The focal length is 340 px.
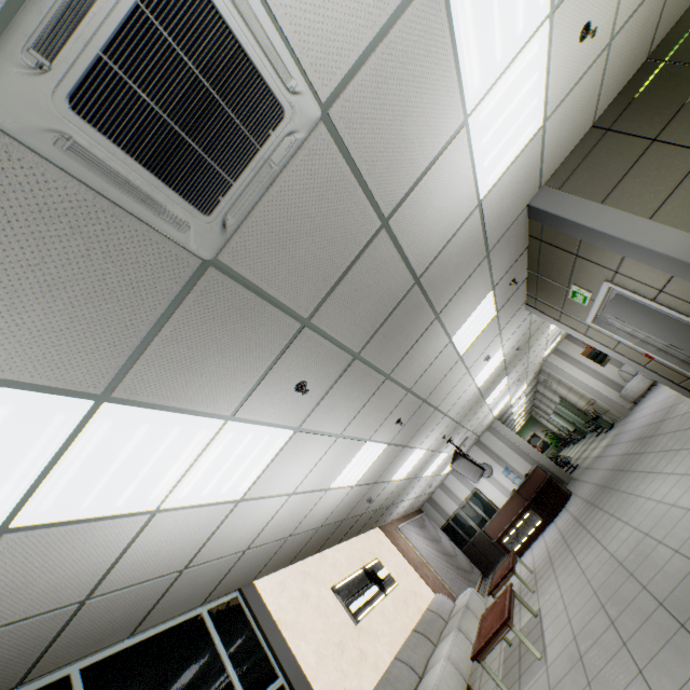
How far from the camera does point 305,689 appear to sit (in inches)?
183

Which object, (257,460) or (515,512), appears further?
(515,512)

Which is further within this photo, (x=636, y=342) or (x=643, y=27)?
(x=636, y=342)

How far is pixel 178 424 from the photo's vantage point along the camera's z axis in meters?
2.46

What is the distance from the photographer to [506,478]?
13844mm

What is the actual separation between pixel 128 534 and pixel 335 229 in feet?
9.55

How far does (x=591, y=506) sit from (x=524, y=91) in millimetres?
8488

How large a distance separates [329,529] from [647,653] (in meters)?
5.03

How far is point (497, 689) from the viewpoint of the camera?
4852mm

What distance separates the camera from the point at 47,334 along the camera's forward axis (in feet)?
5.22

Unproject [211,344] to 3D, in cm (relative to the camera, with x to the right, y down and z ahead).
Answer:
(-87, 0, 226)

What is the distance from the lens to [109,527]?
2600 mm

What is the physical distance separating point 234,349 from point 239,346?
4cm

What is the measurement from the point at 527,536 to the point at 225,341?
1160cm

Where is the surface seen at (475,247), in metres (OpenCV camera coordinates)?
(1.53, -1.14, 4.03)

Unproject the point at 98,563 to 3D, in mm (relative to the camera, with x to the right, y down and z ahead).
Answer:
(-1965, 1741, 2752)

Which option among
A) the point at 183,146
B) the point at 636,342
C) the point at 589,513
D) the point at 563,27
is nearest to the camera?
the point at 183,146

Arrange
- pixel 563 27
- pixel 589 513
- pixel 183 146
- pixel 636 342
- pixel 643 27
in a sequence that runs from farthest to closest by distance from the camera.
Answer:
1. pixel 589 513
2. pixel 636 342
3. pixel 643 27
4. pixel 563 27
5. pixel 183 146

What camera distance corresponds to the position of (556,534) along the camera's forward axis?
857cm

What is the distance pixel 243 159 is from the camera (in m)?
1.67

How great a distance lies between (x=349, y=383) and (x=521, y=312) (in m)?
5.01

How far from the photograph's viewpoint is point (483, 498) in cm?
1350

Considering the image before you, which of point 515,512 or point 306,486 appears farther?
point 515,512
